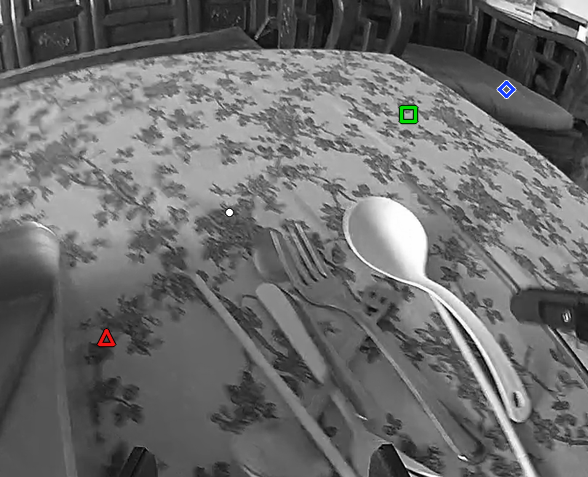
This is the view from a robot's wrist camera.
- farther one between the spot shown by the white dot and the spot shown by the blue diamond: spot shown by the blue diamond
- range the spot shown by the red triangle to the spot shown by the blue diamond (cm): 123
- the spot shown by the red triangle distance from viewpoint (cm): 23
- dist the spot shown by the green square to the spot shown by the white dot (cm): 31
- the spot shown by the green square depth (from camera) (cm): 53
